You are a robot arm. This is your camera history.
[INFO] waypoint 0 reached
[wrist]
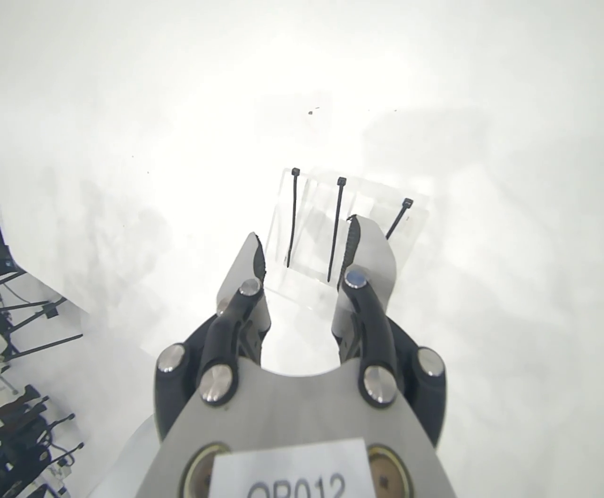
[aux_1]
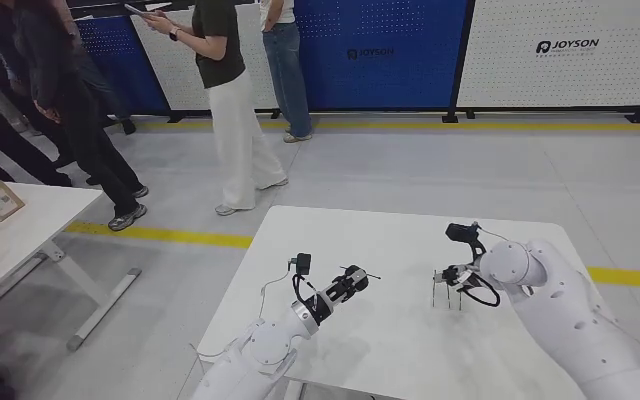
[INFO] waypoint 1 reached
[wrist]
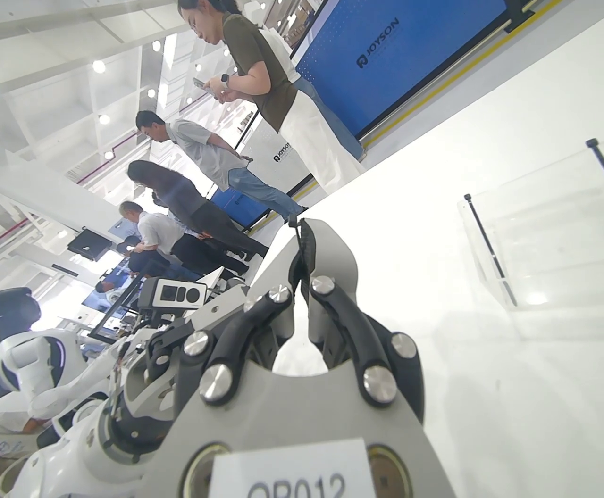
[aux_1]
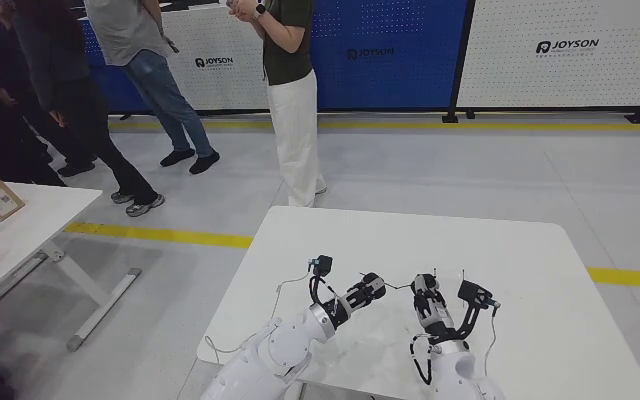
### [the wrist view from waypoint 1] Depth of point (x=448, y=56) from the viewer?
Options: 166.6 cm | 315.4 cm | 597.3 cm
166.6 cm

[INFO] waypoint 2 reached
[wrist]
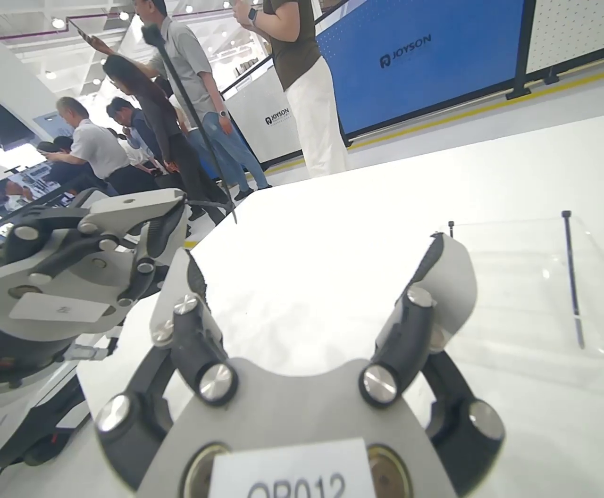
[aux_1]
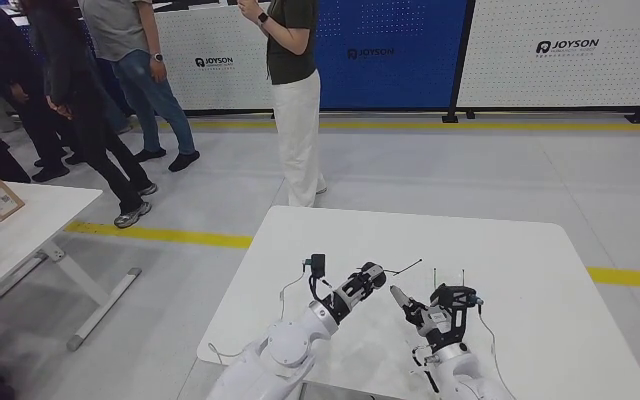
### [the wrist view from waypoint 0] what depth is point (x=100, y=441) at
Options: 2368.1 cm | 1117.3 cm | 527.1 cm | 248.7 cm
248.7 cm

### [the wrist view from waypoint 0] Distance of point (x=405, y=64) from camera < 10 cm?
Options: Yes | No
No

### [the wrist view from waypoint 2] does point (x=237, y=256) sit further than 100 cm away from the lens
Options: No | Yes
No

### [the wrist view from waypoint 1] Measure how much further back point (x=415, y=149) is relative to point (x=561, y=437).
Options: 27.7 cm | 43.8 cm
27.7 cm

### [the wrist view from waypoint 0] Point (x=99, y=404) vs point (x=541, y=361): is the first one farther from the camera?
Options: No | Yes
Yes

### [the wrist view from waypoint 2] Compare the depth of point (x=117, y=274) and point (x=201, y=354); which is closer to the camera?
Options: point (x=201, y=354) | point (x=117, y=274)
point (x=201, y=354)

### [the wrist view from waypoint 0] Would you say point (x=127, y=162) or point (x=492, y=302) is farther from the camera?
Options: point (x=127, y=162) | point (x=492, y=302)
point (x=127, y=162)

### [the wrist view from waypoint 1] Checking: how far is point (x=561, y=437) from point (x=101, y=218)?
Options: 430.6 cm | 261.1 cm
430.6 cm

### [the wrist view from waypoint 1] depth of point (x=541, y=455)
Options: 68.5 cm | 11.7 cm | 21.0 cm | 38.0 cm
11.7 cm

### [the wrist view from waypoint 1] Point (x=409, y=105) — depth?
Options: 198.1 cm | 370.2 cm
198.1 cm

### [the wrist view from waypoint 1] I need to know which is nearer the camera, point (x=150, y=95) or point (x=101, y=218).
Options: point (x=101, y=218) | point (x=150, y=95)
point (x=101, y=218)

